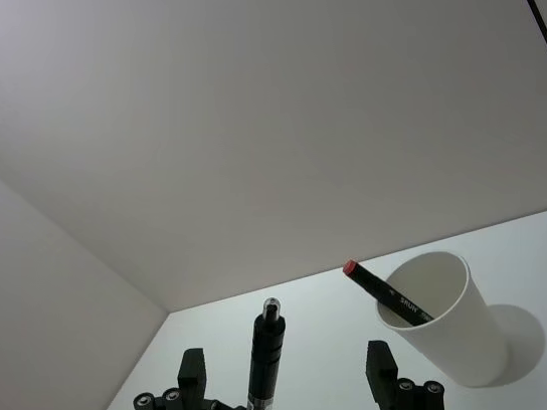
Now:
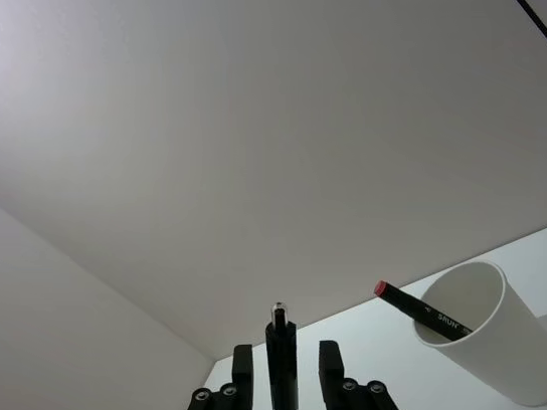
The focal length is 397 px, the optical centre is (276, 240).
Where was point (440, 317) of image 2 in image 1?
[402, 300]
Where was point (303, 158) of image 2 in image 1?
[283, 123]
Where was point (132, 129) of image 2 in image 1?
[101, 67]
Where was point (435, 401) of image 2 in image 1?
hidden
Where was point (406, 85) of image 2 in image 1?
[399, 64]
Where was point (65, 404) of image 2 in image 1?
[11, 348]
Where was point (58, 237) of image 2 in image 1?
[9, 173]
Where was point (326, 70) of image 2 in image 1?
[320, 35]
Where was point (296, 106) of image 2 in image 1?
[283, 67]
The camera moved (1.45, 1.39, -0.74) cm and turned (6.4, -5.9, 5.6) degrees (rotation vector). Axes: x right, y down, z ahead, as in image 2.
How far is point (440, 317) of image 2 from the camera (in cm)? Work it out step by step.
Match in image 1: (402, 300)
Lens distortion: small
Corrected for the turn = (402, 300) rotated by (-6.4, 5.9, -5.6) degrees = (460, 334)
Shift in x = 460 − 440 = 20 px
Pixels from centre = 460 − 276 = 184 px
Depth = (focal length × move right − pixels from centre × move ahead) ÷ shift = (397 × 1.45 − 184 × (-0.74)) ÷ 20 = (575.65 − (-136.16)) ÷ 20 = 711.81 ÷ 20 = 35.6 cm
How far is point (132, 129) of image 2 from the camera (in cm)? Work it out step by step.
Match in image 1: (101, 67)
Lens distortion: small
Corrected for the turn = (101, 67) rotated by (-6.4, 5.9, -5.6) degrees = (141, 137)
Shift in x = 141 − 132 = 9 px, too small to triangulate
Estimated depth ≈ 59.4 cm
